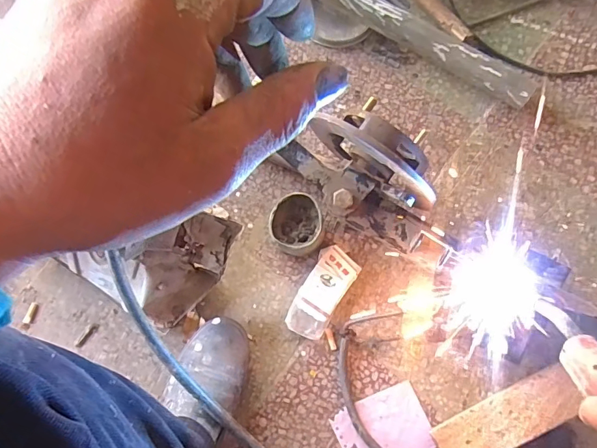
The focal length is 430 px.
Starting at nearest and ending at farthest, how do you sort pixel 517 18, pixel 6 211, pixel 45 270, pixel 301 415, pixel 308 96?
pixel 6 211, pixel 308 96, pixel 301 415, pixel 45 270, pixel 517 18

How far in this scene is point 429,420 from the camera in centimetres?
61.5

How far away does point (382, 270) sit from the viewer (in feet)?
2.208

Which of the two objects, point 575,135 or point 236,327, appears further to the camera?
point 575,135

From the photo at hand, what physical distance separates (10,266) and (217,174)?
0.236ft

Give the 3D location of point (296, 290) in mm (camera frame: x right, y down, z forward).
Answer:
(-3, 103, 674)

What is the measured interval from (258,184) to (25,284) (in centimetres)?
40.8

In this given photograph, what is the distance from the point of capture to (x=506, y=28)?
770 mm

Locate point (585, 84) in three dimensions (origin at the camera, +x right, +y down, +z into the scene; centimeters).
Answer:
(48.8, -23.6, 73.5)

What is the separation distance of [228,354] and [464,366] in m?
0.343

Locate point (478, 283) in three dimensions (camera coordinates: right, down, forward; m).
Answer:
(0.225, 0.075, 0.541)

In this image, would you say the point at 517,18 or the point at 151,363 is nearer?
the point at 151,363

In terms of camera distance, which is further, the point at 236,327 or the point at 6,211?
the point at 236,327

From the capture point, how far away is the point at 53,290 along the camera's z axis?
69.5 centimetres

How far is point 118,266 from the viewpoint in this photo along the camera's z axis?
547 millimetres

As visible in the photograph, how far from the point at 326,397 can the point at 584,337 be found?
350 mm

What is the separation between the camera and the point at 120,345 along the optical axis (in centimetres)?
66.7

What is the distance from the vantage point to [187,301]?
670 mm

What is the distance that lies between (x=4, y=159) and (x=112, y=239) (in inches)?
1.51

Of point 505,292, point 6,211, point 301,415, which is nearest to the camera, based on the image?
point 6,211

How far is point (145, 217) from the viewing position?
14.4 centimetres

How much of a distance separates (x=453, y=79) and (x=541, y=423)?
54.6 cm

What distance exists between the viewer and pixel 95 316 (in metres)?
0.681
